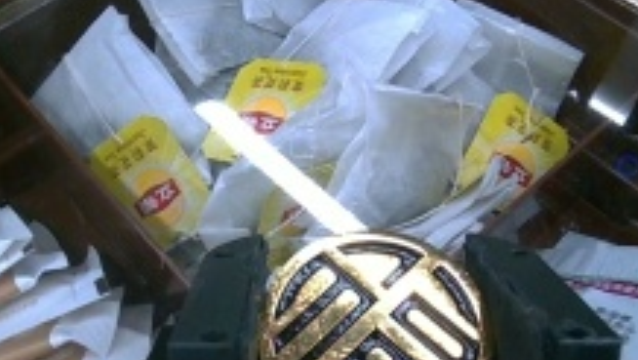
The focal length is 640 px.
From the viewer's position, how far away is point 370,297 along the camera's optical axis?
0.293 feet

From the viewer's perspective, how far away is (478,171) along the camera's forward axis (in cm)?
17.3

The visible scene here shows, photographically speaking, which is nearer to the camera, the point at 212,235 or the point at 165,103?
the point at 212,235

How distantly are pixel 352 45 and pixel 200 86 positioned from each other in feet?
0.14

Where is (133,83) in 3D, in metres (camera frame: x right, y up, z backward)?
(-0.049, 0.025, -0.170)

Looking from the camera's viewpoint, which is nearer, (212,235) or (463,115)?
(212,235)

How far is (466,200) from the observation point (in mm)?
144

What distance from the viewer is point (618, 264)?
0.15m

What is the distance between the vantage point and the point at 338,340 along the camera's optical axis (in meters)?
0.09

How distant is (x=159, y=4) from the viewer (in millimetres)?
180

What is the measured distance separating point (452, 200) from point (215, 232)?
0.181ft

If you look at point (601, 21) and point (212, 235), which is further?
point (601, 21)

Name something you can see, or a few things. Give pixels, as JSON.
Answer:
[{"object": "clear lid", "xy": [630, 77]}]

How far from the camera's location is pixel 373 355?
0.09 metres

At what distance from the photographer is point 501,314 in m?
0.08

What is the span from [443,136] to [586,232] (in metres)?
0.06

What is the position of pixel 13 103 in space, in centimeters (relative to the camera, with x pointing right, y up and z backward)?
(-8.1, 2.0, -17.0)

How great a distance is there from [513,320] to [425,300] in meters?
0.01
